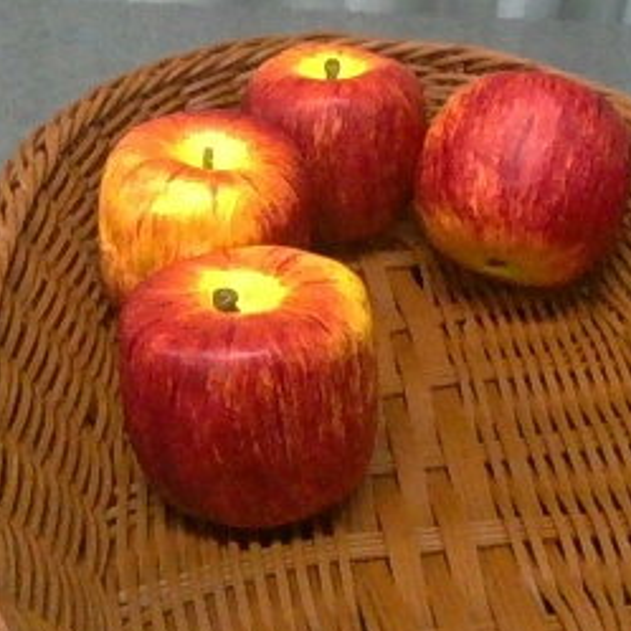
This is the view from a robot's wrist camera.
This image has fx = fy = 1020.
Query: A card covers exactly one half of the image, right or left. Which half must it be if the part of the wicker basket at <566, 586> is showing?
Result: left
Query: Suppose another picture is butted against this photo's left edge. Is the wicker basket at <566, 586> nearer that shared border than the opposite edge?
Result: no
